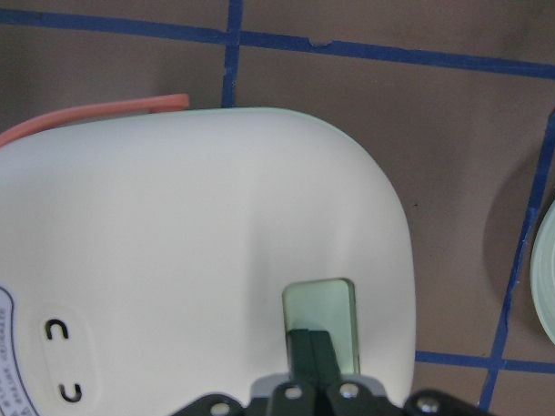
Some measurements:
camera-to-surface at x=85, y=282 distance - 5.8 in.
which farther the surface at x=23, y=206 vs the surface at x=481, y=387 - The surface at x=481, y=387.
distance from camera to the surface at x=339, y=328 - 6.0 in.
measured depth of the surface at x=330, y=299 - 5.9 in.
